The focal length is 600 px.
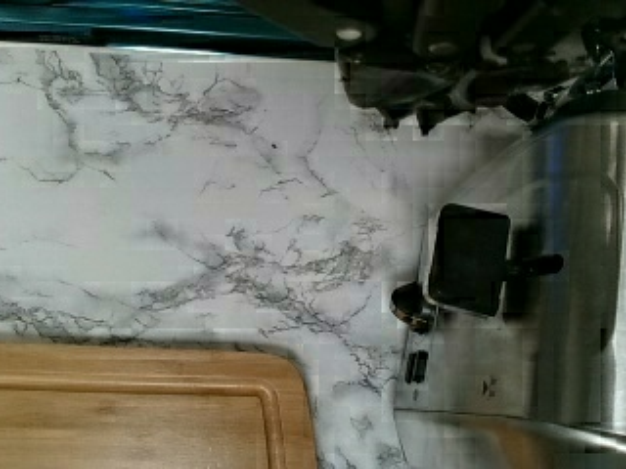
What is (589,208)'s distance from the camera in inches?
8.24

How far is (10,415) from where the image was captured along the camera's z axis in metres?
0.313

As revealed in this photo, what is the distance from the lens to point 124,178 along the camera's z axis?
0.372 m

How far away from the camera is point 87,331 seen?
346mm

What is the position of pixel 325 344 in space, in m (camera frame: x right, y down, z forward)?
(0.008, 0.066, 0.362)

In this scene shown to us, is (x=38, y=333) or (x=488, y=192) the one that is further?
(x=38, y=333)

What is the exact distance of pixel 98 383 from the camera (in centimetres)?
32.3

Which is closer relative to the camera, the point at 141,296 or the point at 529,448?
the point at 529,448

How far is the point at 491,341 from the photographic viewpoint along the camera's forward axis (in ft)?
0.748

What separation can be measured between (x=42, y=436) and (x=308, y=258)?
17.5 centimetres

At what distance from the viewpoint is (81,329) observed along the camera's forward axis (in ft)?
1.136

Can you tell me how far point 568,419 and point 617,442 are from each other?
1.5 centimetres

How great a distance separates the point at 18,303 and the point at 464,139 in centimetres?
29.8

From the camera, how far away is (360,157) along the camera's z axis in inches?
15.67

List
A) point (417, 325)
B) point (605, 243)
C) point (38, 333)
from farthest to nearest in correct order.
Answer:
point (38, 333)
point (417, 325)
point (605, 243)

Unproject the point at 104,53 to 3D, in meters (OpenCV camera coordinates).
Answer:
(-0.137, -0.119, 0.394)

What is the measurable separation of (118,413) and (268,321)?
0.318 feet

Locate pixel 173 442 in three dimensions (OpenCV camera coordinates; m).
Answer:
(-0.074, 0.110, 0.320)

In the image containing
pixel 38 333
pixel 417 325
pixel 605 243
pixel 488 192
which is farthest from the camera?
pixel 38 333

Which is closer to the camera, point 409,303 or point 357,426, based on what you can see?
point 409,303

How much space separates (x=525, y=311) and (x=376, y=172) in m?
0.196

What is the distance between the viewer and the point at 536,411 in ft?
0.651

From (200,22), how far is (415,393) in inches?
11.03
